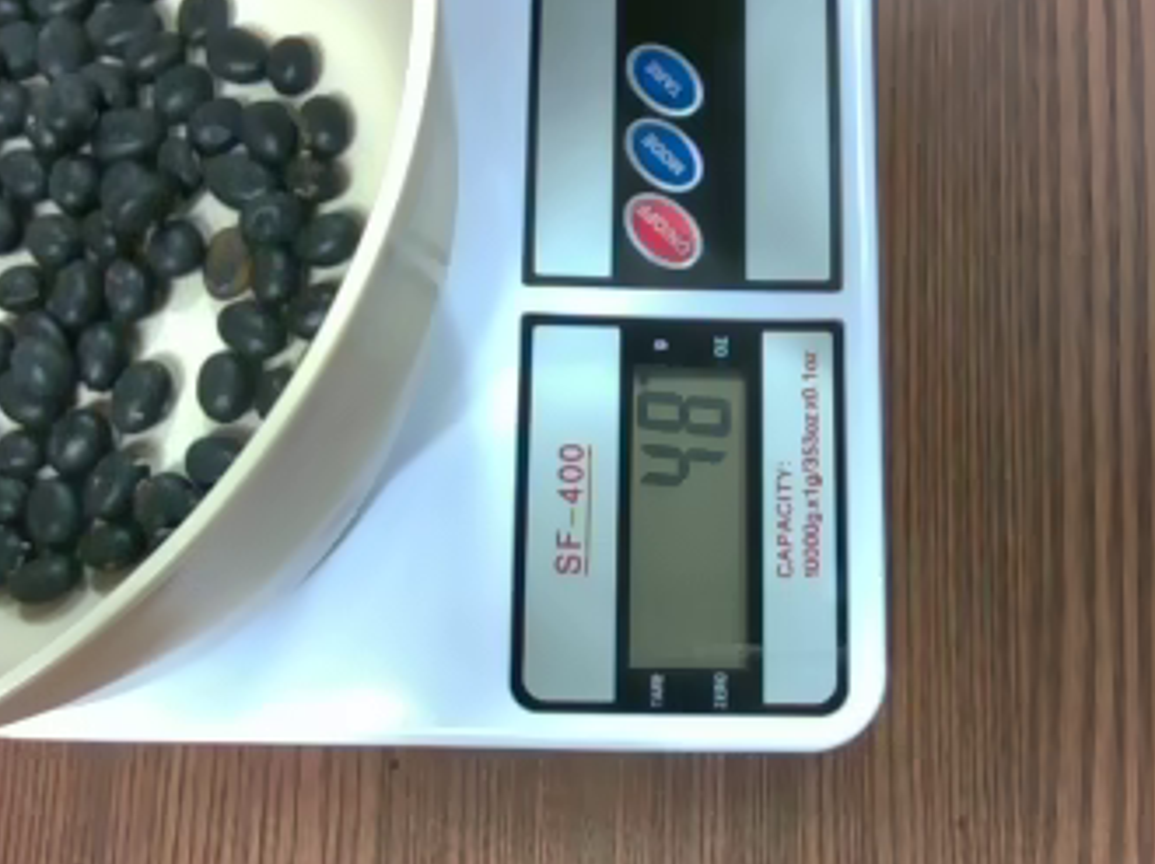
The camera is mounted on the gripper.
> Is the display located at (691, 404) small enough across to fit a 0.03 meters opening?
yep
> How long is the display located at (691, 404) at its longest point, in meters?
0.05 meters
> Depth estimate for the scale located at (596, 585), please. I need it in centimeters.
19 centimeters
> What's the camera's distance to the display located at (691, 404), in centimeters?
20 centimeters
